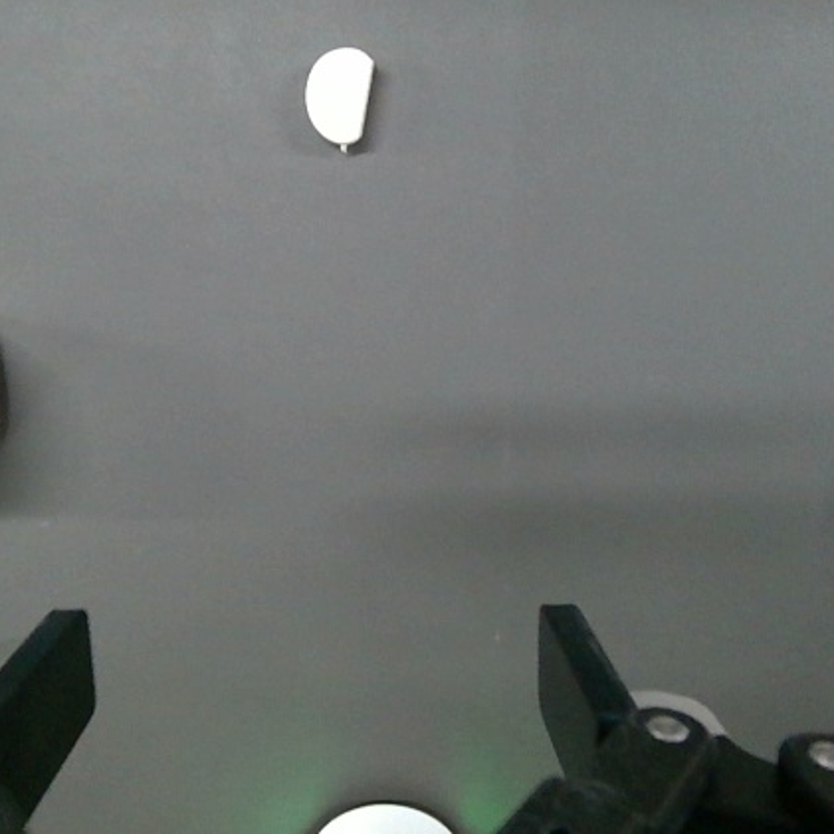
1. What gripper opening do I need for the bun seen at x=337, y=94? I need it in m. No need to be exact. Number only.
0.05
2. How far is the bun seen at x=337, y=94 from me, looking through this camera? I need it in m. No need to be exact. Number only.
0.53
